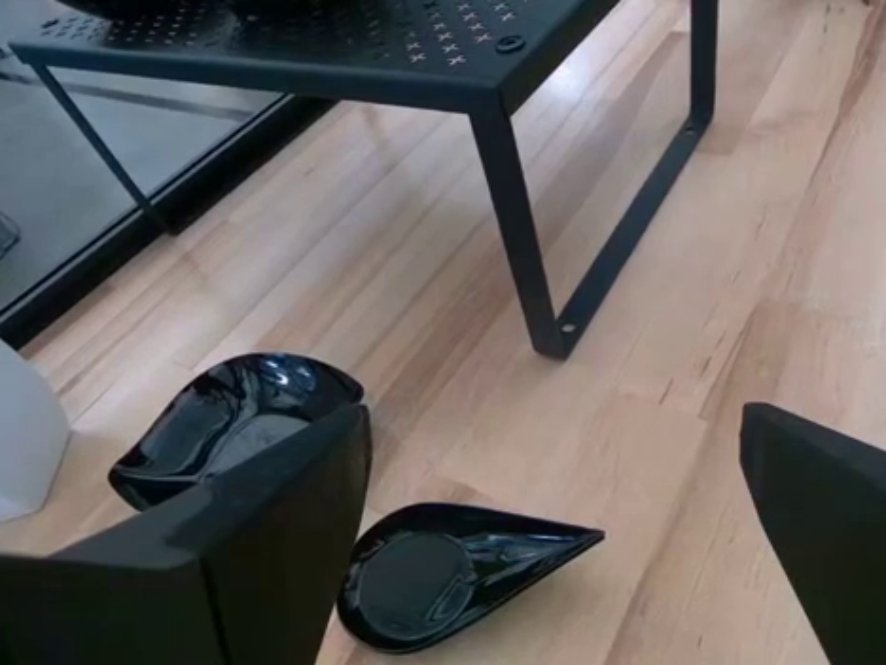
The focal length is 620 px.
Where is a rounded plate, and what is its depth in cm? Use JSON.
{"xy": [239, 415], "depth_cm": 27.4}
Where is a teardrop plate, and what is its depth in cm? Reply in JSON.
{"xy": [455, 569], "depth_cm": 21.9}
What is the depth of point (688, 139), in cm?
37.9
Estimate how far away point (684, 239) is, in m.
0.322
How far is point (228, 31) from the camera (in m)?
0.262
